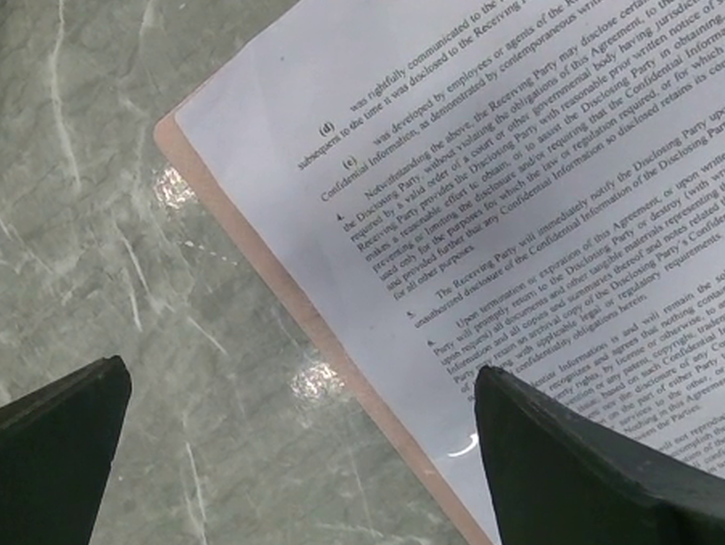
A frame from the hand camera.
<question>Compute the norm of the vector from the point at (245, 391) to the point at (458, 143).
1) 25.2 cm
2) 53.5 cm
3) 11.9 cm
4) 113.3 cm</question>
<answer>3</answer>
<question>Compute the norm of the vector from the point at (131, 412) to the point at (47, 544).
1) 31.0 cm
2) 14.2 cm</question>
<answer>2</answer>
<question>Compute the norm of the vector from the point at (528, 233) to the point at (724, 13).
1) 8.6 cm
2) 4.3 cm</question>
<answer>1</answer>
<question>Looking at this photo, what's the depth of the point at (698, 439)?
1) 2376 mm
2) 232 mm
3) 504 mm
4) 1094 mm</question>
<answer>2</answer>
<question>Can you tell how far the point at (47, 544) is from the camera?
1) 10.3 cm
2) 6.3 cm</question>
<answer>1</answer>
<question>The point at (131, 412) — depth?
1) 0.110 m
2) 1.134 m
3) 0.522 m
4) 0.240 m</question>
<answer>4</answer>
